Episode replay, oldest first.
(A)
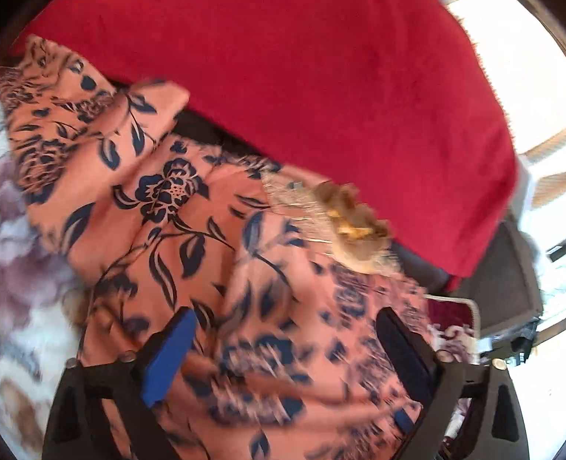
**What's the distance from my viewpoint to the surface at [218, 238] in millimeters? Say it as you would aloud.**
One hundred sixty-eight millimetres

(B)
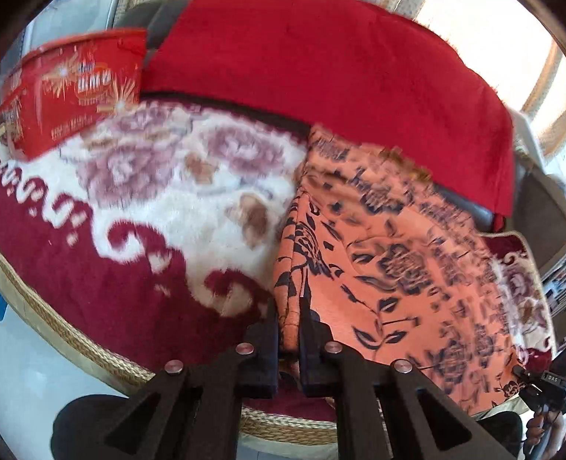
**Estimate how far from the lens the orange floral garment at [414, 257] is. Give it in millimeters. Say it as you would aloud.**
Two hundred fifty millimetres

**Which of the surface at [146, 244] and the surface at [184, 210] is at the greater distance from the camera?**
The surface at [184, 210]

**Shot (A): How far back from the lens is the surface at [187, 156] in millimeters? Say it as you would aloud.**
One hundred eighty-seven millimetres

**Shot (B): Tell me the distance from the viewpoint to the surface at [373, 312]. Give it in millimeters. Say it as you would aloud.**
One hundred ninety-three millimetres

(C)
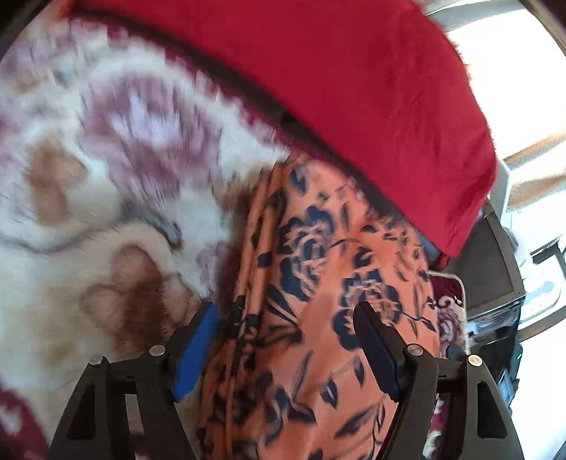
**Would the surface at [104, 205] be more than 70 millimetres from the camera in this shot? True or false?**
True

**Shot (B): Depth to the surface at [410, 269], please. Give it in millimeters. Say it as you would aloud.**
Two hundred thirty-six millimetres

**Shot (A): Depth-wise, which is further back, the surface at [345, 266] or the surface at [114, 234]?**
The surface at [345, 266]

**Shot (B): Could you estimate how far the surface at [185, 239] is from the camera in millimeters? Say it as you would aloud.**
One hundred ninety-seven millimetres

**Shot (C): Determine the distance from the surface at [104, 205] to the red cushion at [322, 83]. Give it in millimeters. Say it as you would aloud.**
Three hundred sixty-three millimetres

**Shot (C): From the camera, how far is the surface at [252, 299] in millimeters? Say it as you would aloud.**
One hundred eighteen millimetres

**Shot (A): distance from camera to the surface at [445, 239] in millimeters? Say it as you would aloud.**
Four hundred thirty-eight millimetres

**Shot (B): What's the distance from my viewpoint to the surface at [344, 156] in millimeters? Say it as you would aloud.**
Three hundred seventy-nine millimetres

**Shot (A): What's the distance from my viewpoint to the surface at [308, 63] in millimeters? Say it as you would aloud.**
Two hundred fifty-two millimetres

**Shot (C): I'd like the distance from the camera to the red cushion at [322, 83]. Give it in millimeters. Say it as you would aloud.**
Three hundred twenty-three millimetres

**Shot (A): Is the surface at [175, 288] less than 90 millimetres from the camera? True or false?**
False

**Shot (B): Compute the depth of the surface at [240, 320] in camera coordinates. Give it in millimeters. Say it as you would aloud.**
One hundred seventy-three millimetres

